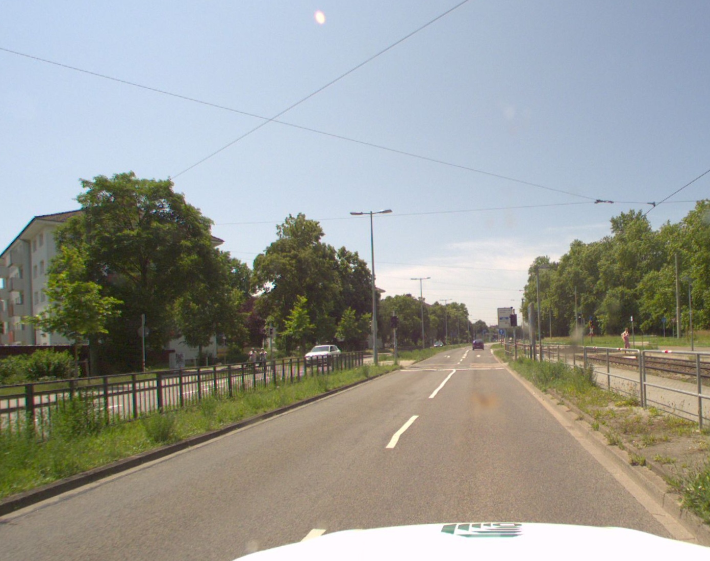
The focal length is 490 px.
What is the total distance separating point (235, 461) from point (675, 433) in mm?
5516

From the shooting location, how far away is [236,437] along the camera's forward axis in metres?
8.53

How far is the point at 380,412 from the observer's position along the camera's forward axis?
10.4 m

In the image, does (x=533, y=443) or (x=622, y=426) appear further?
(x=533, y=443)

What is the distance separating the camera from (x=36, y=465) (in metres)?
6.50

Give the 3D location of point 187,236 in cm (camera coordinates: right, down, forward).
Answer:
(-1074, -276, 3791)

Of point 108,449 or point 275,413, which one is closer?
point 108,449

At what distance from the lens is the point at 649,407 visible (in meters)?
6.94

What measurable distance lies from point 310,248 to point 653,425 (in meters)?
62.0

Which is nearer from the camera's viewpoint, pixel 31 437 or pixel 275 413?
pixel 31 437

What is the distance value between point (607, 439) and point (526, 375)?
35.9 ft

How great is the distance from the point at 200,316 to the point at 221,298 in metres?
2.62

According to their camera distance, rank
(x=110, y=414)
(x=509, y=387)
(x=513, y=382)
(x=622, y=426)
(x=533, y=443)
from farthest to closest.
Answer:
(x=513, y=382) > (x=509, y=387) > (x=110, y=414) > (x=533, y=443) > (x=622, y=426)

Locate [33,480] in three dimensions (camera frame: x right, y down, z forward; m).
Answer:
(-3.21, 2.07, 5.88)

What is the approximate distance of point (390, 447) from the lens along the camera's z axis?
22.5 feet

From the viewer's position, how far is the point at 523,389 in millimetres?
13408

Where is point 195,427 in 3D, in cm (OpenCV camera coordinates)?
(-255, 245, 891)

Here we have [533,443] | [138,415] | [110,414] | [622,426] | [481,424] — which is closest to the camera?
[622,426]

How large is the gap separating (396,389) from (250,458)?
355 inches

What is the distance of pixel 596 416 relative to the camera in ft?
22.6

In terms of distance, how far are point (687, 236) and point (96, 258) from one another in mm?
71449

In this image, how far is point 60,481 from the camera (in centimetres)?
597

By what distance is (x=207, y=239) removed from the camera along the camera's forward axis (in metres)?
36.4
